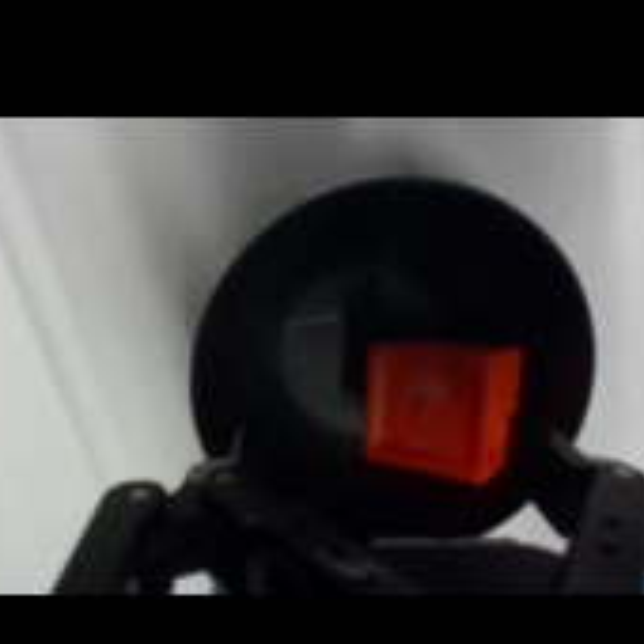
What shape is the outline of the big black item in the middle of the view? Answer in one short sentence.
Its outline is round.
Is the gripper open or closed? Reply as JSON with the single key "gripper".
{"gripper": "open"}
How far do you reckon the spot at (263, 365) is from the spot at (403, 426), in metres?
approximately 0.078 m
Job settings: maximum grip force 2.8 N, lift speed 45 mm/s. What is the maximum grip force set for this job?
2.8 N
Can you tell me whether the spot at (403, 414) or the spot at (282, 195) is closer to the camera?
the spot at (403, 414)
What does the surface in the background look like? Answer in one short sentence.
It is a pale, whitish-grey surface with some soft shadows.
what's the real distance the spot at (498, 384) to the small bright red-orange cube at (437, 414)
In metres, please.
approximately 0.028 m
